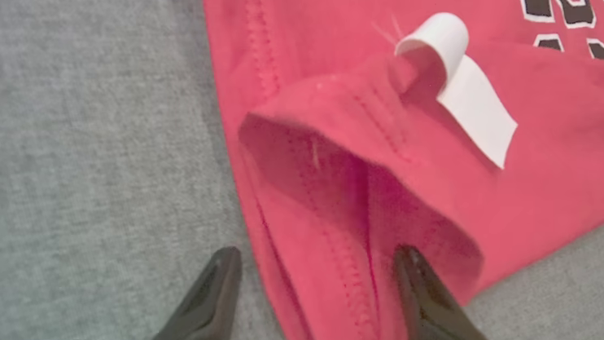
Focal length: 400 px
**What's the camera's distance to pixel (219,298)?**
Pixel (219,298) sits about 83 mm away.

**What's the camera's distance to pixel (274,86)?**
Pixel (274,86) sits about 114 mm away.

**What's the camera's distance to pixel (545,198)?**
Pixel (545,198) sits about 165 mm away.

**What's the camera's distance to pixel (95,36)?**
Pixel (95,36) sits about 110 mm away.

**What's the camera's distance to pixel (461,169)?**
Pixel (461,169) sits about 145 mm away.

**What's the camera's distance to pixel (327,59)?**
Pixel (327,59) sits about 129 mm away.

